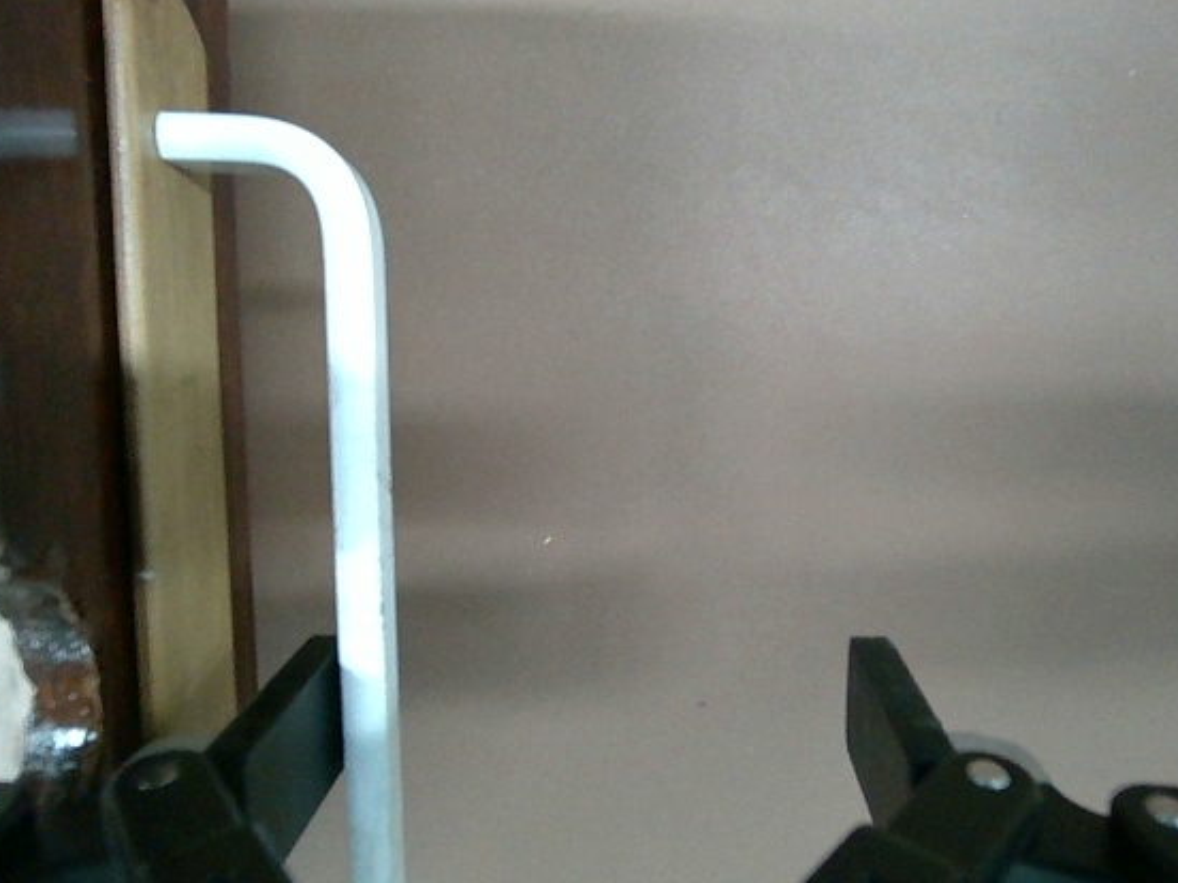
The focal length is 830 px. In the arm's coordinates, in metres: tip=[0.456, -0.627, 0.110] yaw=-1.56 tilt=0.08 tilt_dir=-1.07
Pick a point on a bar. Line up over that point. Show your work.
Bar: at (357, 502)
Going straight down, the gripper lands at: (603, 547)
Offset right in the picture ≈ -0.038 m
Offset up in the picture ≈ 0.045 m
Picture right, in the arm's axes = (cos(yaw), sin(yaw)) = (cos(-1.56), sin(-1.56)) = (0.011, -1.000)
Picture up, in the arm's axes = (-sin(yaw), cos(yaw)) = (1.000, 0.011)
Move = offset right × picture right + offset up × picture up = -0.038 × (0.011, -1.000) + 0.045 × (1.000, 0.011) = (0.045, 0.038) m
Target = tip + move = (0.456, -0.627) + (0.045, 0.038) = (0.501, -0.589) m
Distance to move = √(0.045² + 0.038²) = 0.059 m
Lined up before the move (within 0.02 m)? 0.059 ≥ 0.02, so no
